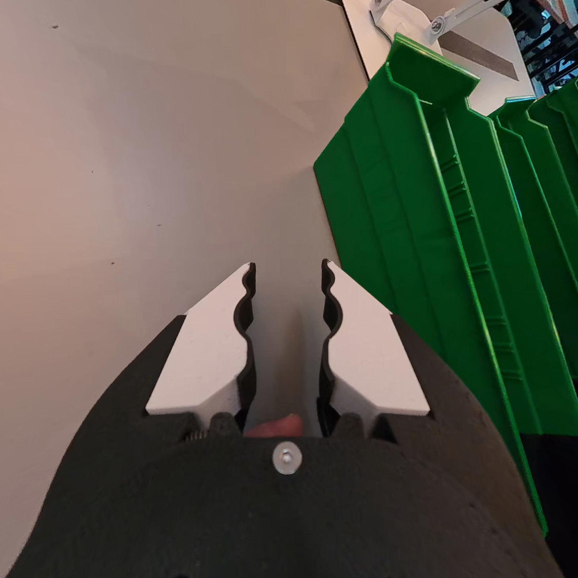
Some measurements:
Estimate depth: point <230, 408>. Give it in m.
0.070
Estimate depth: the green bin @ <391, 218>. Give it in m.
0.164
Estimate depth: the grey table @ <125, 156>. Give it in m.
0.151
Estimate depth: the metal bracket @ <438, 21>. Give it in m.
0.353
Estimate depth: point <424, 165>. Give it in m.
0.137
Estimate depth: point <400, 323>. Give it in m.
0.089
